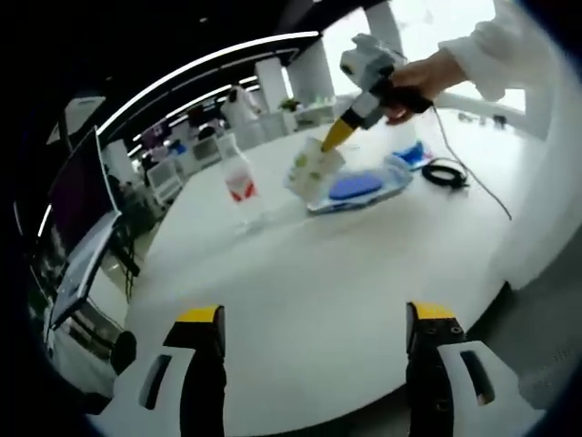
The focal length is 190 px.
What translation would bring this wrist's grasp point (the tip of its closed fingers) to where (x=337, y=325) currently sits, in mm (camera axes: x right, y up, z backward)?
(32, -56, -58)

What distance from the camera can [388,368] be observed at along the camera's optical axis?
0.131 metres

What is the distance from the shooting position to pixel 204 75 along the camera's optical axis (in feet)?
10.778

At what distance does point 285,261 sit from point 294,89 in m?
5.740

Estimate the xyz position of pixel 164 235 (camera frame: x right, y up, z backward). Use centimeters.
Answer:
(-44.1, -3.3, -46.2)

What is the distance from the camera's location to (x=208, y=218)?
0.457 m

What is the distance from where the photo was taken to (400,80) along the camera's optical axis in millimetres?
184

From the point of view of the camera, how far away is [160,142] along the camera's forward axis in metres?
2.468

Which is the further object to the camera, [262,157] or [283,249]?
[262,157]

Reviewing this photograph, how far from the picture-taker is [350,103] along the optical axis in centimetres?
272.3

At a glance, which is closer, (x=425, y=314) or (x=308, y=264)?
(x=425, y=314)

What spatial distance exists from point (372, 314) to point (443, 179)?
0.316m

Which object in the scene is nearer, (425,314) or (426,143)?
(425,314)

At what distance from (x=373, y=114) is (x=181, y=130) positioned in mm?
4864

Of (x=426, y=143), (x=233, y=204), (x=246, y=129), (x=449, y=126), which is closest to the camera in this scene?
(x=233, y=204)

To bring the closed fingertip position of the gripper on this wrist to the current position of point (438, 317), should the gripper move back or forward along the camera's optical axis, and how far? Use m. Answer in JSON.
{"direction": "back", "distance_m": 0.046}

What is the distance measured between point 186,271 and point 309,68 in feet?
17.899

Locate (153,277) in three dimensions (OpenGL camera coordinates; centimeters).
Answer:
(-35.1, -11.8, -31.4)

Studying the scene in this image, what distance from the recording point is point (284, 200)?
0.421m

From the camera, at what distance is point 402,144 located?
22.10 inches

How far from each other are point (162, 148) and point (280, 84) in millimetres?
3600

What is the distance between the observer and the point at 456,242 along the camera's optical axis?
21.7cm

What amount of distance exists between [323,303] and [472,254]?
0.697ft

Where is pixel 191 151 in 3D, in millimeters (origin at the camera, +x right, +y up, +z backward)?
(-1719, 1050, -2272)

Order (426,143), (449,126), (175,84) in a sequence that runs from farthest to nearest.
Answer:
(175,84), (449,126), (426,143)

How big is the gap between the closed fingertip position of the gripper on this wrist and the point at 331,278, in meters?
0.115

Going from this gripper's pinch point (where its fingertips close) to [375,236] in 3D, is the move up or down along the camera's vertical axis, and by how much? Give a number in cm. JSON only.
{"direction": "up", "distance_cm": 3.3}
